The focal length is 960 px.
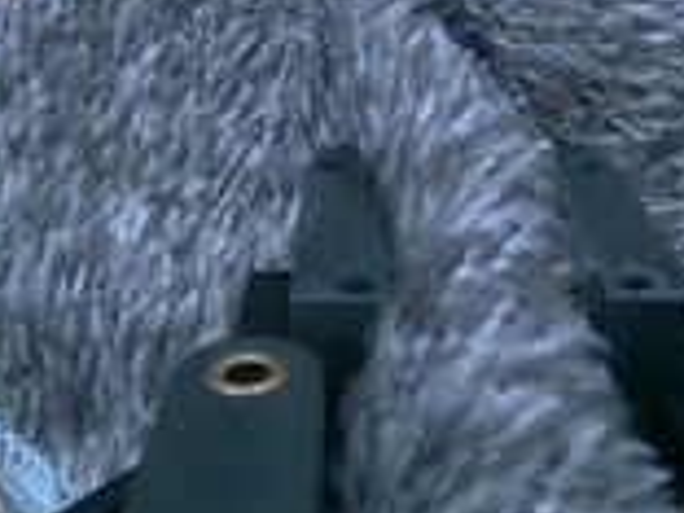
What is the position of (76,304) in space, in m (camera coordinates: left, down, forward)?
(0.027, 0.005, 0.099)

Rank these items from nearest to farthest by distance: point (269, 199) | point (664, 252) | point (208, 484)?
point (208, 484), point (664, 252), point (269, 199)

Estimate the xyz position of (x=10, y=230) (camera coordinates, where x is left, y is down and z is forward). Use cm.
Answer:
(3.6, -0.3, 10.5)

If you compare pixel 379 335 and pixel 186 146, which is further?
pixel 186 146

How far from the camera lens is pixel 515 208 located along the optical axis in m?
0.084

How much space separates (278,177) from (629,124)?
41 millimetres

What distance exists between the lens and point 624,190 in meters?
0.090

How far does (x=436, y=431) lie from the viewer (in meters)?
0.072

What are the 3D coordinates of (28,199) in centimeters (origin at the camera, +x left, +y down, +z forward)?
(3.5, -0.6, 10.7)

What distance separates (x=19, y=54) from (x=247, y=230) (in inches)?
1.46

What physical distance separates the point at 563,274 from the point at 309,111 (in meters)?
0.040

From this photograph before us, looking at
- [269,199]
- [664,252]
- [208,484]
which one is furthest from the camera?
[269,199]

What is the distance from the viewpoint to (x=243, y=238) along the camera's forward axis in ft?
0.329

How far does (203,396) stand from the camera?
0.069 m

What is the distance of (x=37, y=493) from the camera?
0.100 m

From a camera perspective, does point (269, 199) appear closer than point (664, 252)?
No

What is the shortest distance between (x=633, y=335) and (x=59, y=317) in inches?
2.24

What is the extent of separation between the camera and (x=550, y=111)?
0.106 m

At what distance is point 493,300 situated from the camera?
0.078 metres

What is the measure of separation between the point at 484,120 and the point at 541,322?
0.077ft

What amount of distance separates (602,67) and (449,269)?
42 mm

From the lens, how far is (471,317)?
0.077 meters

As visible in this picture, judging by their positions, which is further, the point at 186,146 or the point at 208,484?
the point at 186,146
